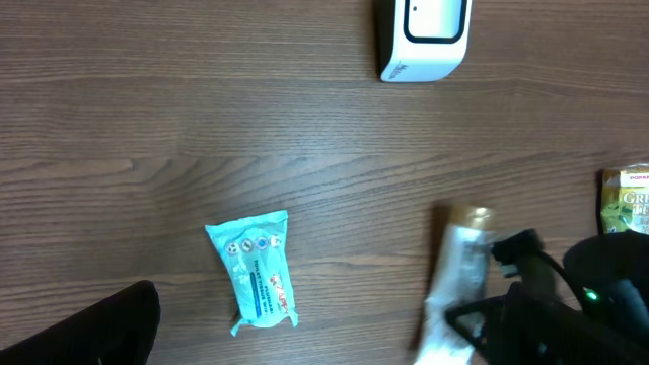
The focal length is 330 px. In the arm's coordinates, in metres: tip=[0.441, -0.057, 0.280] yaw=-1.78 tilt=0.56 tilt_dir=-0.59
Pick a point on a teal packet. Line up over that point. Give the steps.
Teal packet: pixel (248, 238)
Where the gripper would land: (268, 228)
Error right in the picture: about -0.020 m
Error up in the picture: about -0.010 m
Picture right, in the arm's axes = (cos(yaw), sin(yaw)) = (cos(-1.78), sin(-1.78)) = (-0.208, -0.978)
Picture up, in the arm's axes = (-sin(yaw), cos(yaw)) = (0.978, -0.208)
Move = error right * picture right + error up * picture up = -0.020 * (-0.208, -0.978) + (-0.010) * (0.978, -0.208) = (-0.006, 0.022) m
Target = tip + move = (0.441, -0.057) + (-0.006, 0.022) = (0.435, -0.035) m
Length of the move = sqrt((-0.006)^2 + 0.022^2) = 0.023 m
Lined up before the move (within 0.02 m)? 0.023 >= 0.02, so no
